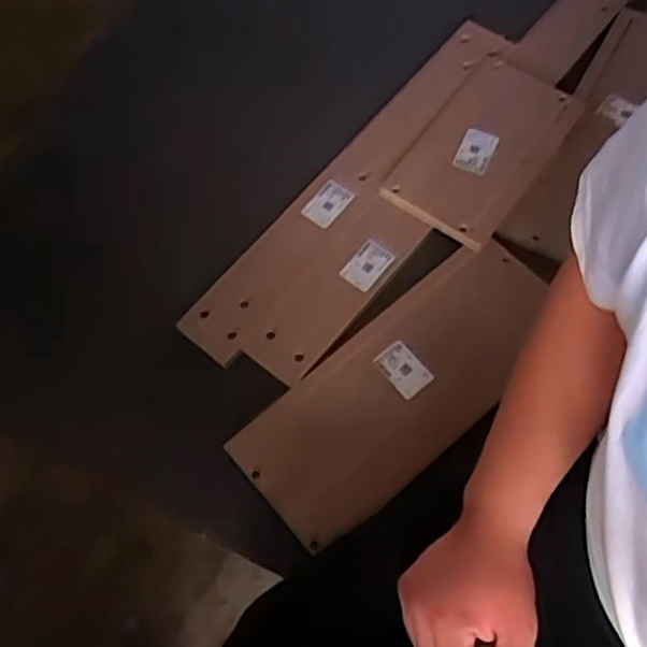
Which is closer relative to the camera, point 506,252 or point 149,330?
point 506,252

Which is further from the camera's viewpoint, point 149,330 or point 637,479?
point 149,330

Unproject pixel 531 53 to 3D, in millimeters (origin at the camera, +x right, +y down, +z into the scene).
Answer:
(292, -379, 972)

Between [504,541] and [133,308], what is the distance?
102.4cm

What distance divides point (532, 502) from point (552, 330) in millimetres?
130

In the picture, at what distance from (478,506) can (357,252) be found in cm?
40.9

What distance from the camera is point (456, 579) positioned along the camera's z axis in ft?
1.622

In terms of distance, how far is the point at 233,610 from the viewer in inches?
42.83

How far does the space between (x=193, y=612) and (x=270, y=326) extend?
0.567 metres

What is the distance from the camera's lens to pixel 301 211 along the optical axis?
88.3cm

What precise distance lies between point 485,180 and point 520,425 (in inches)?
17.53

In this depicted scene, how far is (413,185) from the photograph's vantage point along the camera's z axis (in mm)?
875

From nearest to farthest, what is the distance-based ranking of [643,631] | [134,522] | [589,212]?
[643,631] < [589,212] < [134,522]

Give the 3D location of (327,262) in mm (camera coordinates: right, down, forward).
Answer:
(5, -74, 844)

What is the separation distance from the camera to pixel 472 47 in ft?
3.261

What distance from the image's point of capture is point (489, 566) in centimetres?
49.6

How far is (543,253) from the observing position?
85.9cm

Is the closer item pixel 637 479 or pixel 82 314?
pixel 637 479

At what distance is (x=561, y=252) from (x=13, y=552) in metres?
0.942

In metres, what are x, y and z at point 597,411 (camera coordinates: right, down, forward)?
(0.204, 0.065, 0.517)

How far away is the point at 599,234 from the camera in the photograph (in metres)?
0.459

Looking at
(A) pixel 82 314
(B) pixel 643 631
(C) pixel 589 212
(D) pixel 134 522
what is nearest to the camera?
(B) pixel 643 631

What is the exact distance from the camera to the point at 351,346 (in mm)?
808
